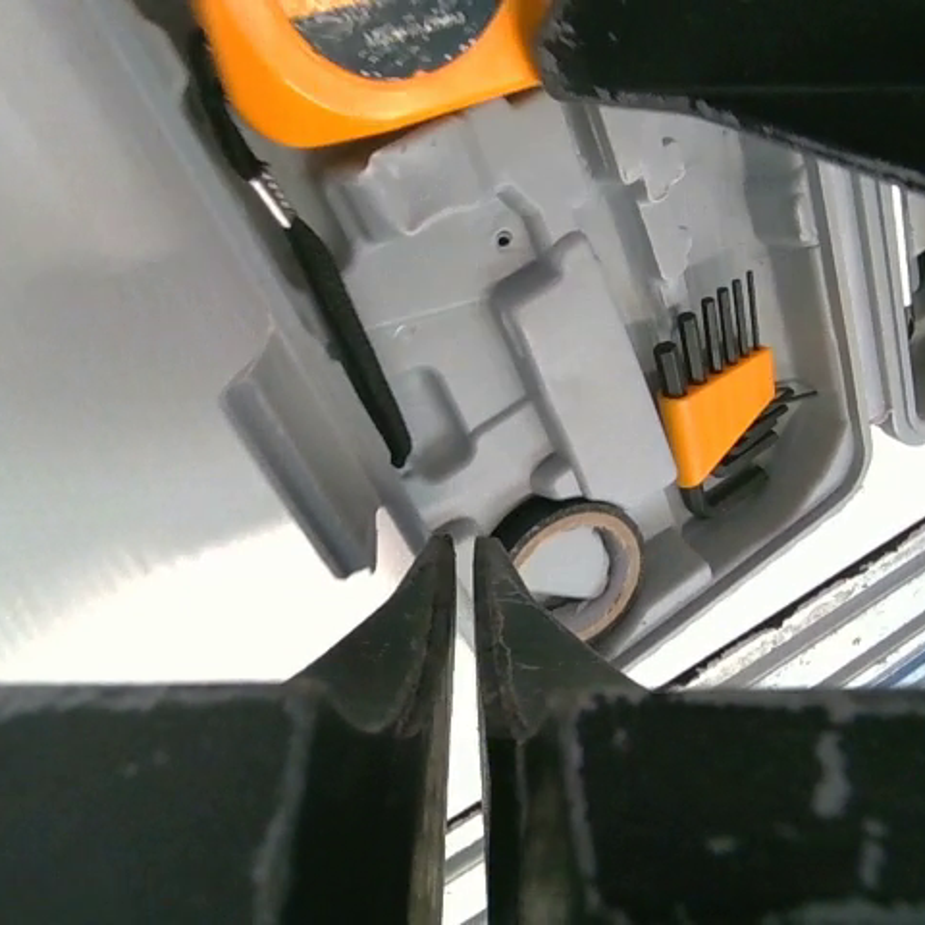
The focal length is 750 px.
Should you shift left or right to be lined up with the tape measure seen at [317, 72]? Left
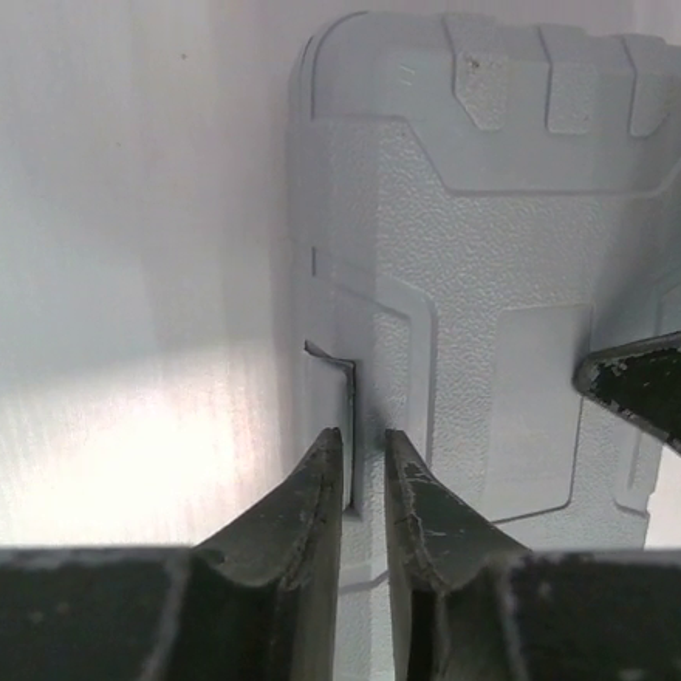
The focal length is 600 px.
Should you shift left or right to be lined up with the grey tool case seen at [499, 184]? Right
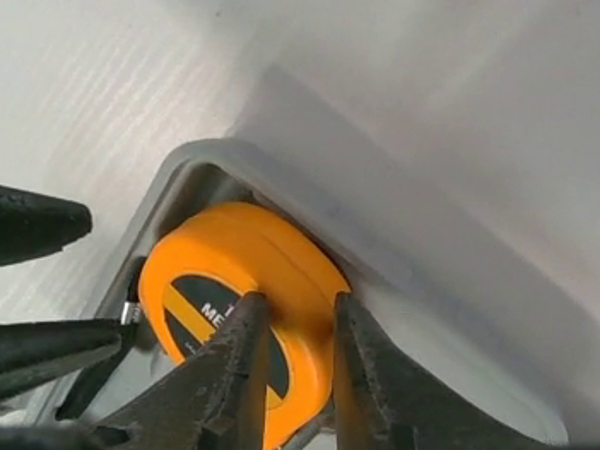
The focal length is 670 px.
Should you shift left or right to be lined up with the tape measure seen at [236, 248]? Left
